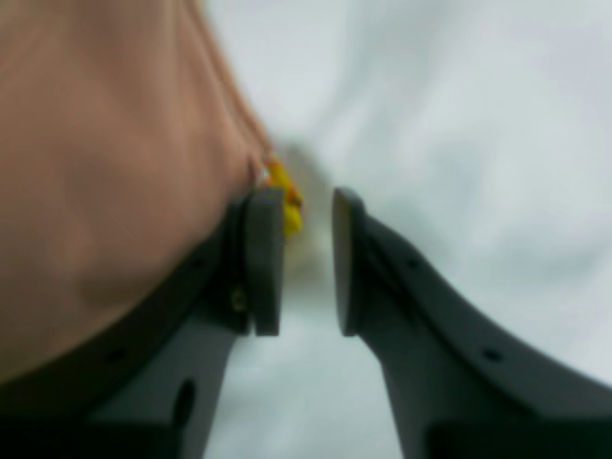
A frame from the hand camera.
depth from camera for pixel (450, 69)
Measure in centimeters. Reply in plain English.
Answer: About 14.6 cm from the camera.
Camera distance of pixel (366, 131)? Measure in centimeters. Reply in plain English.
Answer: Around 14.9 cm.
Please tell me the depth of pixel (264, 61) as seen from the camera. Measure in centimeters. Reply in plain English.
Answer: Roughly 14.9 cm from the viewpoint.
